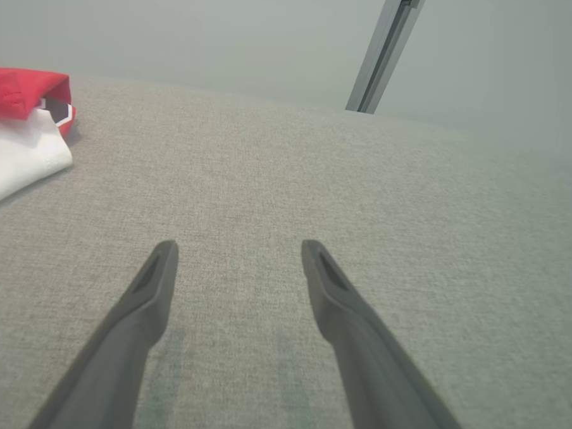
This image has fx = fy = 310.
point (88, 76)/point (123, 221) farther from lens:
point (88, 76)
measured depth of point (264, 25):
57.0 cm
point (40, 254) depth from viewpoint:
13.4 cm
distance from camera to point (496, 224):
25.3 cm
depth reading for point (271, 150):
25.3 cm
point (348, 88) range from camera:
66.8 cm
